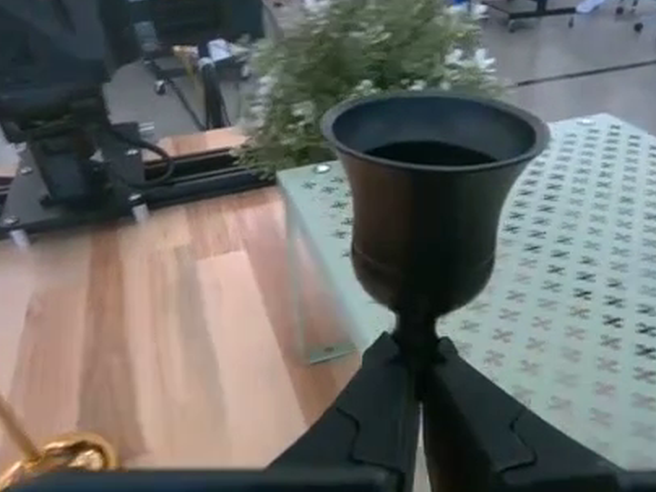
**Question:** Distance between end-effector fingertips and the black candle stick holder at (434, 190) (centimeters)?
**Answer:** I estimate 4.2 cm.

